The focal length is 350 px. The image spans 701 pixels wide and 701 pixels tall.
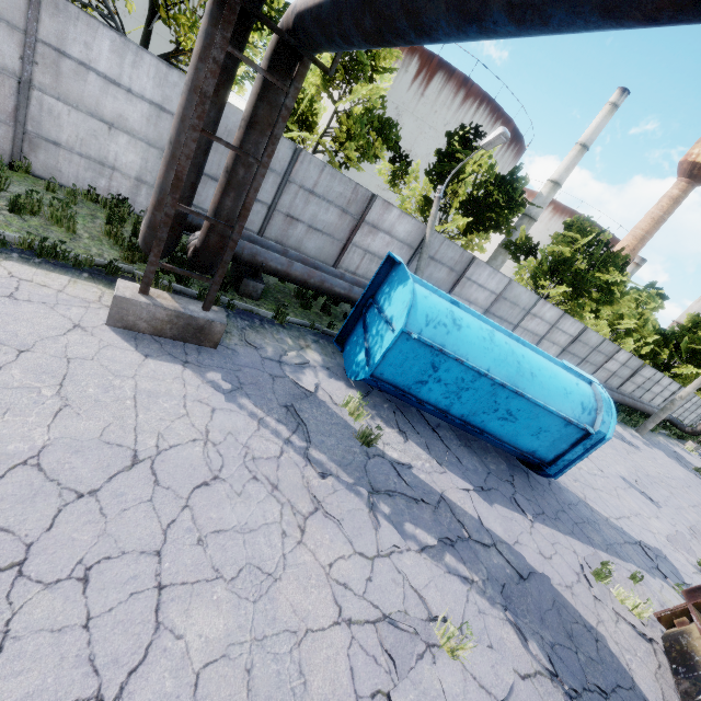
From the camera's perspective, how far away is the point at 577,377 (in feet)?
27.9

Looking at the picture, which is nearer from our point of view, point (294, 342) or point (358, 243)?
point (294, 342)

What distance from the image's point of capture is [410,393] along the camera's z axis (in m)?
7.73

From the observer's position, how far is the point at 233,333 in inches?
291

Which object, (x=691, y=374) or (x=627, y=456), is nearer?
(x=627, y=456)

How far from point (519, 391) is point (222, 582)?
6429 millimetres

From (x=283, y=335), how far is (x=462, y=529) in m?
5.51

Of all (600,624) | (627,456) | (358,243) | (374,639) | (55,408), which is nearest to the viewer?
(374,639)

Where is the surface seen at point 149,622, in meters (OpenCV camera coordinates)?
(-1.71, 2.32, 2.99)

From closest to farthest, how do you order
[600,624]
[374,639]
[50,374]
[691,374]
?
[374,639] → [50,374] → [600,624] → [691,374]

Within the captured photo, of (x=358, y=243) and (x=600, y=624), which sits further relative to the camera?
(x=358, y=243)

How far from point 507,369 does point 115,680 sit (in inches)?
289

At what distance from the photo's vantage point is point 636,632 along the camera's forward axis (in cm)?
623

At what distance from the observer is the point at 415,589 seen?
4.57 meters

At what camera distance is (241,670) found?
3.04m

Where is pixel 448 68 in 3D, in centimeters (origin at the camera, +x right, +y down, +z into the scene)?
(1960, -5638, 7006)

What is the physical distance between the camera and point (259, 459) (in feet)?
16.5

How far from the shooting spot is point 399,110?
243 ft

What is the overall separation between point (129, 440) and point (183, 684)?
2515 millimetres

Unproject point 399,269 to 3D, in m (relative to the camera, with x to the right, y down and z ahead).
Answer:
(1.10, -1.82, 7.91)

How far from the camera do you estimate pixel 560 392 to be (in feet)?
25.7

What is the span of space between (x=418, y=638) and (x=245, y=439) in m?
3.30

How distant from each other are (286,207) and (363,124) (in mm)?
7086
